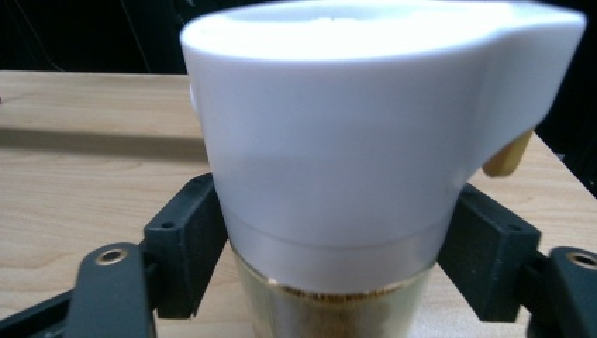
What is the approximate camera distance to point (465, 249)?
7.6 centimetres

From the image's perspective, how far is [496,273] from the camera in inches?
2.63

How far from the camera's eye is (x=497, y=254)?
66 mm

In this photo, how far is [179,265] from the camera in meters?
0.067

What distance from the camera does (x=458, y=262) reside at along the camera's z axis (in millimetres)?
79

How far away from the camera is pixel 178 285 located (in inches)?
2.69

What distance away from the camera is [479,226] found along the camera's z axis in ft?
0.233
